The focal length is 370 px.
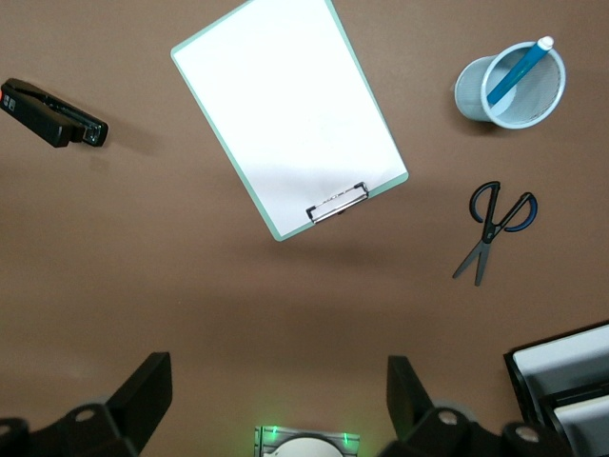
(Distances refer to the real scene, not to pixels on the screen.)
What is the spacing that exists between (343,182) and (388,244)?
4.67 inches

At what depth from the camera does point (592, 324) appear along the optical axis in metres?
0.582

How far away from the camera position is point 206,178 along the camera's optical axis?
55.1 cm

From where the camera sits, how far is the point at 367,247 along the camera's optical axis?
0.568 m

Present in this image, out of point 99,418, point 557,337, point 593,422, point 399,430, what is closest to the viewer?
point 99,418

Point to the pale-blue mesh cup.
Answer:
[473,89]

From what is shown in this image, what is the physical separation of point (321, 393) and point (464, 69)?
22.11 inches

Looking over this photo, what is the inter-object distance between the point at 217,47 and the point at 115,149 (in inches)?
8.42

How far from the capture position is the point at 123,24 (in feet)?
1.621

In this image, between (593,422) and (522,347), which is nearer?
(593,422)

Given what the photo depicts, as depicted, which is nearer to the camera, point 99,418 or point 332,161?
point 99,418

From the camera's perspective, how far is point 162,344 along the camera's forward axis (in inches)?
25.23

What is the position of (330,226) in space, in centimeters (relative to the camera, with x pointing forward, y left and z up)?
(56.1, -3.6, 0.6)

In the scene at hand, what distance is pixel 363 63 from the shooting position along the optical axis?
492 millimetres

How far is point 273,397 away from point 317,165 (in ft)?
1.383

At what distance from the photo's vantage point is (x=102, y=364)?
661 millimetres

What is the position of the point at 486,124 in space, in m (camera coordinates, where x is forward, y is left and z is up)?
(0.506, -0.249, 0.146)

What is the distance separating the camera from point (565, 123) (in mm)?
500

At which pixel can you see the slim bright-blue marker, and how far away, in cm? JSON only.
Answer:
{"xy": [520, 69], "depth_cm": 40.5}
